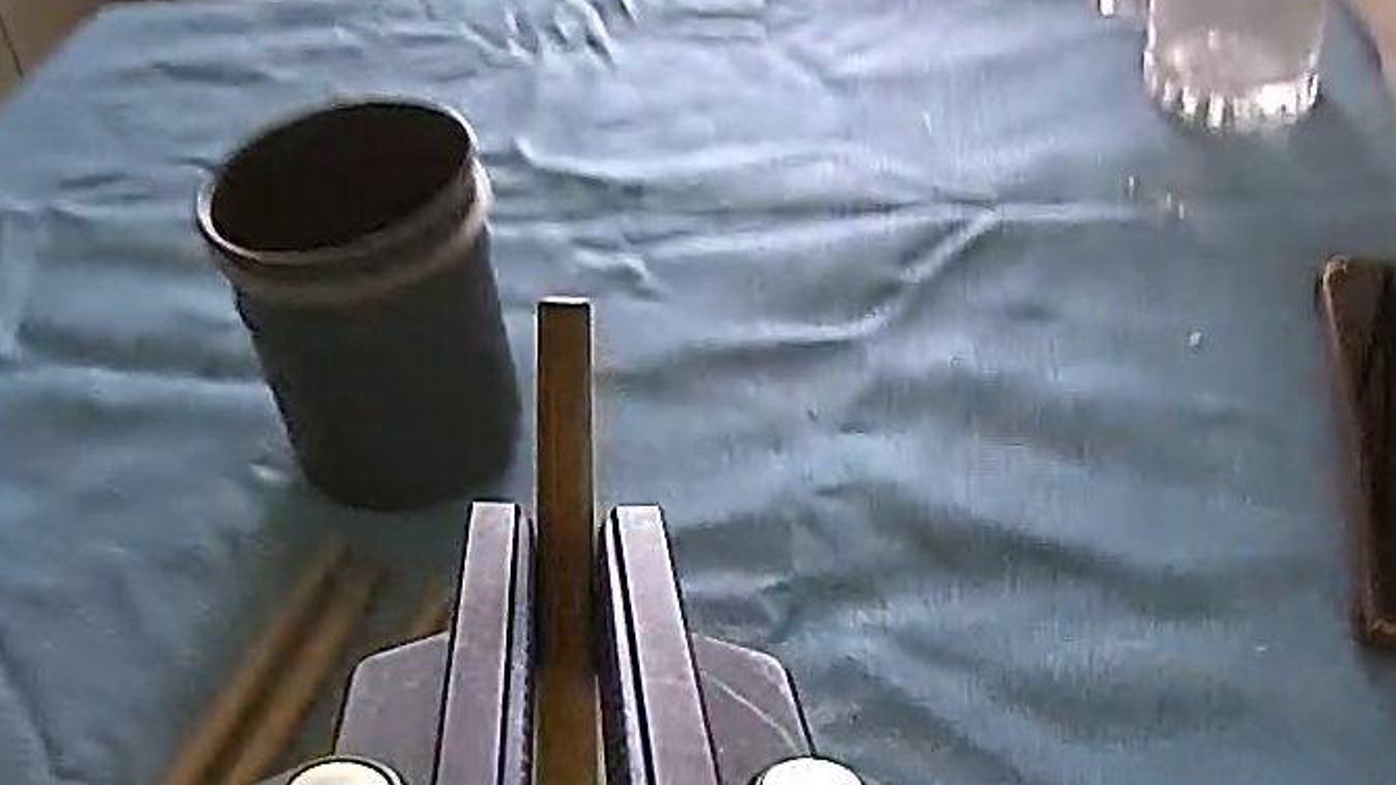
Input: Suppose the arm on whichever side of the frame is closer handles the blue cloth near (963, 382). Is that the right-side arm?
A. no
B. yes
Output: B. yes
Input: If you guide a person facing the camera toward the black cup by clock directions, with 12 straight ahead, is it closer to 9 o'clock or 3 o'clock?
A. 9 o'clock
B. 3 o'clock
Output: B. 3 o'clock
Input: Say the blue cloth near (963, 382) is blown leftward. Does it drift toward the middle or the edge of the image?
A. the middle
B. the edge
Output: A. the middle
